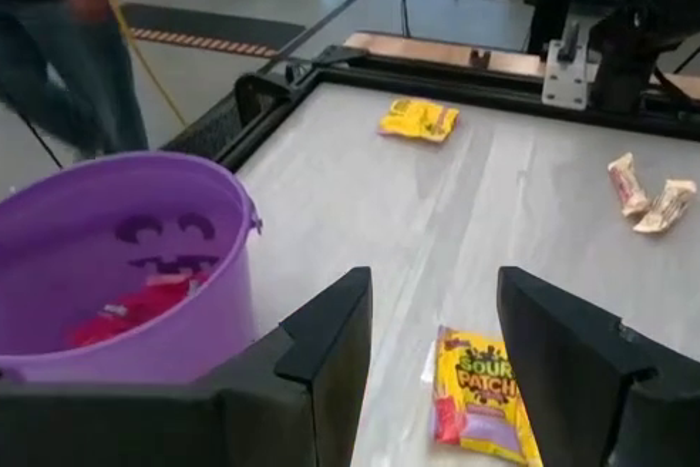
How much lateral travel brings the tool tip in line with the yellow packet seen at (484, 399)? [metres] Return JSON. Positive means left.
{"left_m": -0.04}
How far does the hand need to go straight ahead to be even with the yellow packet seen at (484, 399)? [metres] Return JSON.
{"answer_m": 0.13}
